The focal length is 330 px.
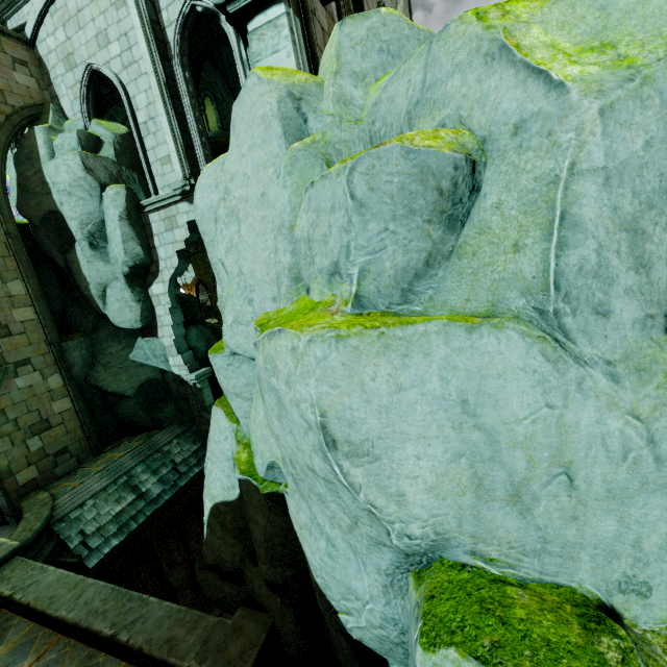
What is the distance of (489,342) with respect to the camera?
2.01 metres

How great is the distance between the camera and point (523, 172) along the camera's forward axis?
6.84ft

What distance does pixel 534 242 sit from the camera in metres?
2.01

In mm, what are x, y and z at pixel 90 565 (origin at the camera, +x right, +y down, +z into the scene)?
(-6824, 6502, 9352)

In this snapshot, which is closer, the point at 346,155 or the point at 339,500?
the point at 339,500

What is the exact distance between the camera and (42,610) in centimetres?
633

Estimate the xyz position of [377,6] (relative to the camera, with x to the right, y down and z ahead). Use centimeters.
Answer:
(130, -959, 979)

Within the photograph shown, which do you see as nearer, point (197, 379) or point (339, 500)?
point (339, 500)

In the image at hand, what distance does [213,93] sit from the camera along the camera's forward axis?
23.4 m

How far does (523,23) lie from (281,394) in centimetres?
298

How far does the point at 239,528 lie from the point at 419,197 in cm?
622

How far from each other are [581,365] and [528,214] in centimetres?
96

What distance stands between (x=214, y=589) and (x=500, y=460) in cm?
680

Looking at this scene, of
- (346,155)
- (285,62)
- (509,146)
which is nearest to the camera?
(509,146)

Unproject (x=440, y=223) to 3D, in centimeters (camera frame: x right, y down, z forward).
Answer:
(76, -78, 237)

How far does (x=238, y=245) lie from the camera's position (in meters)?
4.49

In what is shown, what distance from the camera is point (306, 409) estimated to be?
7.17 ft

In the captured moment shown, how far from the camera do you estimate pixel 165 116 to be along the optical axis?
10.1 meters

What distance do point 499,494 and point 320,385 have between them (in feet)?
4.26

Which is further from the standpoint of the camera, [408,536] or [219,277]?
[219,277]

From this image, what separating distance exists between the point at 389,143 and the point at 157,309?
42.4 feet

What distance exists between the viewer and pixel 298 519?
3.46 m

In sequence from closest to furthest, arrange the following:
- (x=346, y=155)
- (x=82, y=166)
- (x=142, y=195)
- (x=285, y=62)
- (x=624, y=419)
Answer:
(x=624, y=419), (x=346, y=155), (x=285, y=62), (x=82, y=166), (x=142, y=195)
